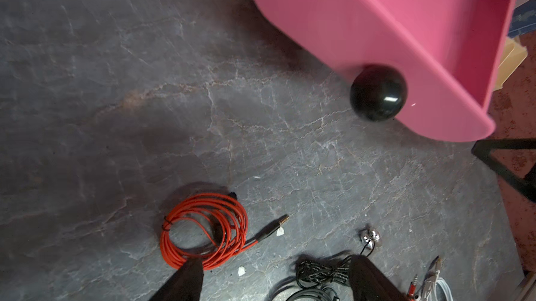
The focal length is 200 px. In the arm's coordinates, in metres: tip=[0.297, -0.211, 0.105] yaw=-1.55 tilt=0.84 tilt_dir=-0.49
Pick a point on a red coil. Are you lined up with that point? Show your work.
Red coil: pixel (206, 232)
Spot straight below the gripper: (229, 240)
Offset right in the picture ~ -0.017 m
Offset up in the picture ~ 0.006 m
Picture right, in the arm's axes = (cos(yaw), sin(yaw)) = (cos(-1.55), sin(-1.55)) = (0.021, -1.000)
Picture up, in the arm's axes = (-sin(yaw), cos(yaw)) = (1.000, 0.021)
Move = offset right * picture right + offset up * picture up = -0.017 * (0.021, -1.000) + 0.006 * (1.000, 0.021) = (0.006, 0.017) m
New position = tip + move = (0.297, -0.211) + (0.006, 0.017) = (0.303, -0.194) m
Length of the move = sqrt(0.006**2 + 0.017**2) = 0.018 m
Lined up (within 0.02 m)? 0.018 < 0.02, so yes
